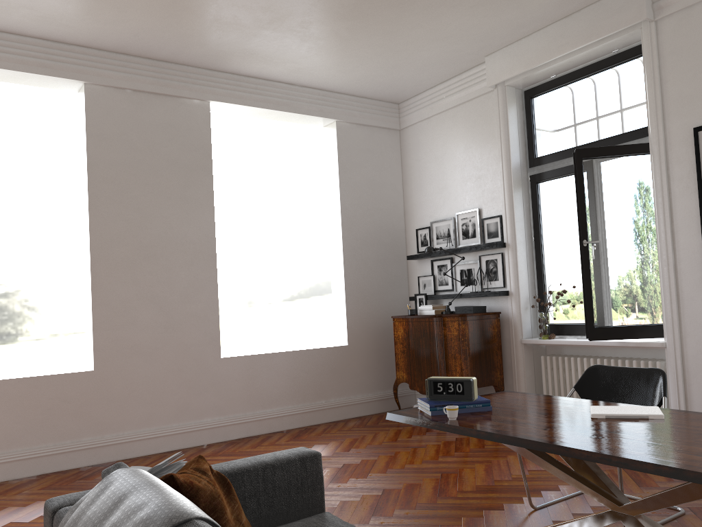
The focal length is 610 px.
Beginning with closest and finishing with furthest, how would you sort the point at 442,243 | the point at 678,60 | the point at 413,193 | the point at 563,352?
the point at 678,60
the point at 563,352
the point at 442,243
the point at 413,193

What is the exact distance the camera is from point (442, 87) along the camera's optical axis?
736cm

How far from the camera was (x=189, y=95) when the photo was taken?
21.2 feet

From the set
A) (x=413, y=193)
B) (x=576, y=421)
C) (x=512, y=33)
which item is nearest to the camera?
(x=576, y=421)

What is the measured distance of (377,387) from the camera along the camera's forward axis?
7622 mm

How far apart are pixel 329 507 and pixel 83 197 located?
3924mm

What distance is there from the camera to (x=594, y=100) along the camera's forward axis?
6.05m

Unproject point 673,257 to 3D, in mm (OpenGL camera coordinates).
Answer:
(2722, 161, -5129)

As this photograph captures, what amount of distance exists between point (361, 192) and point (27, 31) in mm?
3934

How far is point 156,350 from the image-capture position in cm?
612

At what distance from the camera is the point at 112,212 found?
5968 millimetres

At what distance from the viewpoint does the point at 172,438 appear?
6.13 meters

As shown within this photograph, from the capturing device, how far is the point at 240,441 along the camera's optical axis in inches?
251

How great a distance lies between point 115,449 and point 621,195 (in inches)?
208

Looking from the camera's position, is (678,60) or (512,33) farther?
(512,33)

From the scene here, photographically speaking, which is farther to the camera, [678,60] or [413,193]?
[413,193]

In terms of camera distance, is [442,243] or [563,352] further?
[442,243]

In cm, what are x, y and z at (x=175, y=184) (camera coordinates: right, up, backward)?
(-183, 96, -634)

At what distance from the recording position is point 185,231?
251 inches

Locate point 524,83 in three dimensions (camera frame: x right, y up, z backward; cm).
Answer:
(188, 209, -657)

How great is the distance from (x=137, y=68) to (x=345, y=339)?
149 inches

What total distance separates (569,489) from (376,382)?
141 inches

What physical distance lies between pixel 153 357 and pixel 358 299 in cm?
259
